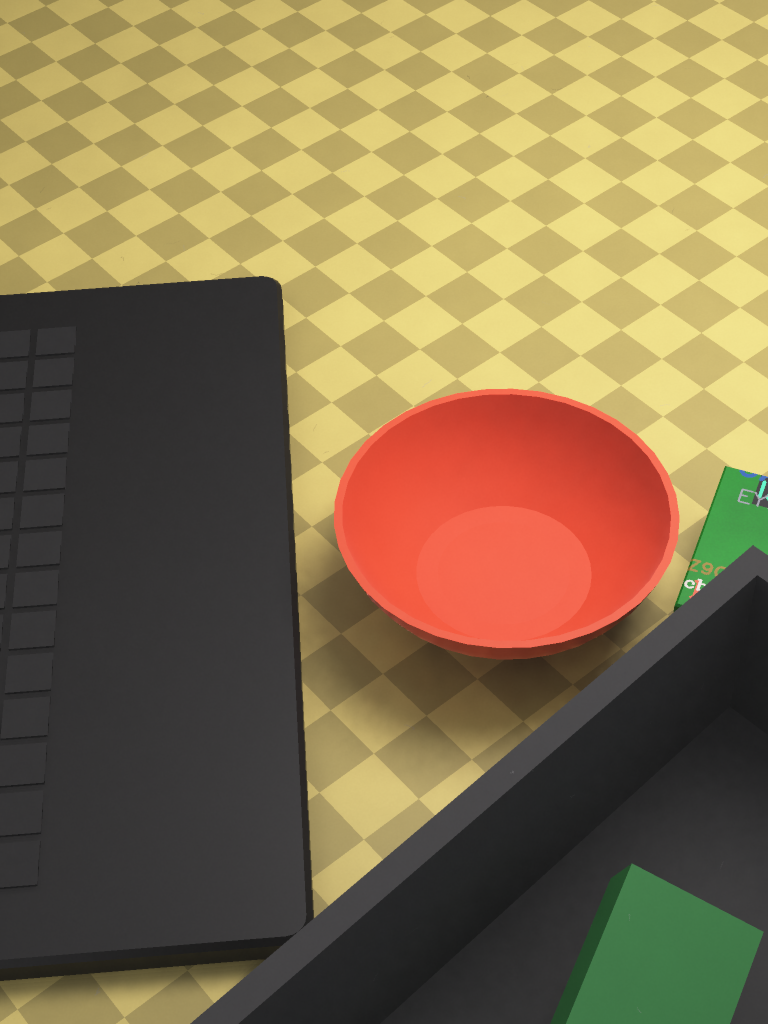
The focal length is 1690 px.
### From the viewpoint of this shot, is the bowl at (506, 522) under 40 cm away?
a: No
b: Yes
a

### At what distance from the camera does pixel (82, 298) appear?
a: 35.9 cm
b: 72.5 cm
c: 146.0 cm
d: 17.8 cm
b

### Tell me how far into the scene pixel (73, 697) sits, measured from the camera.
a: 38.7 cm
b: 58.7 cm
b

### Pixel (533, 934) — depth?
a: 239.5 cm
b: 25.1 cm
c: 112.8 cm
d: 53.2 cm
d

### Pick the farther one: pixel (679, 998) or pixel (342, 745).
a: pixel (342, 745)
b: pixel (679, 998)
a

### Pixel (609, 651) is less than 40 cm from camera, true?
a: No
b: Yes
a

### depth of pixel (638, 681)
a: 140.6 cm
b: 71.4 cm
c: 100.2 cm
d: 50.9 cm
d

